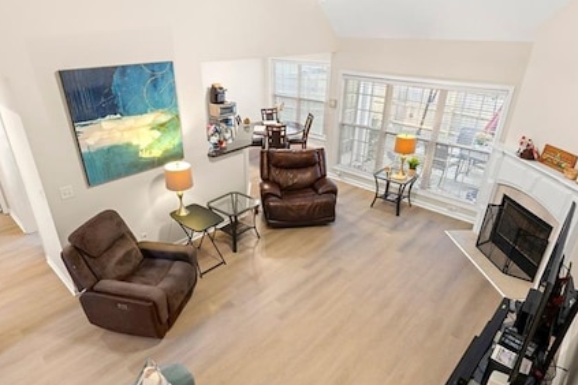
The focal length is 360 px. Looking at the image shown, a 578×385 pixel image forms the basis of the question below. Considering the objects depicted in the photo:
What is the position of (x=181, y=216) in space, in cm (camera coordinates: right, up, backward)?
(-141, -31, -454)

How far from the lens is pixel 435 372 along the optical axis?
130 inches

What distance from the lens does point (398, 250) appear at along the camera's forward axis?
5.09 meters

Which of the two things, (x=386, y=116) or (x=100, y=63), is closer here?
(x=100, y=63)

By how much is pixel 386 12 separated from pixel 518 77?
6.47ft

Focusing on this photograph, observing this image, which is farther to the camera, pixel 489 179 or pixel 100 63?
pixel 489 179

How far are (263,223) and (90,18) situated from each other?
137 inches

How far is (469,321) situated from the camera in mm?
3882

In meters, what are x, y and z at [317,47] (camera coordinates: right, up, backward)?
(0.46, 2.44, -6.07)

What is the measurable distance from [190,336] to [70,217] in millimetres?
1836

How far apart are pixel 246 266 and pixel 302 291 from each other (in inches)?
33.1

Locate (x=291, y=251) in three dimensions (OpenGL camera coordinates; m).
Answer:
(0.02, -0.84, -4.98)

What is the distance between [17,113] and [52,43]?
2.41 ft

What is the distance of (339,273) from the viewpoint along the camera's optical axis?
457 cm

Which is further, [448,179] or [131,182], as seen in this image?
[448,179]

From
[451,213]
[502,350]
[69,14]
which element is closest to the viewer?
[502,350]

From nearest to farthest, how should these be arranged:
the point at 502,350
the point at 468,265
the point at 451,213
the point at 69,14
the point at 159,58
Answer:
1. the point at 502,350
2. the point at 69,14
3. the point at 159,58
4. the point at 468,265
5. the point at 451,213

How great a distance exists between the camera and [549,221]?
164 inches

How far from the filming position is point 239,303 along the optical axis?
399 centimetres

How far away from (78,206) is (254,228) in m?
2.39

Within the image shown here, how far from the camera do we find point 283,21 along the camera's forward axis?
521 centimetres

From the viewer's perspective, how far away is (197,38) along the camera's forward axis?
4.23 meters

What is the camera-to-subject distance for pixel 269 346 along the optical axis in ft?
11.4
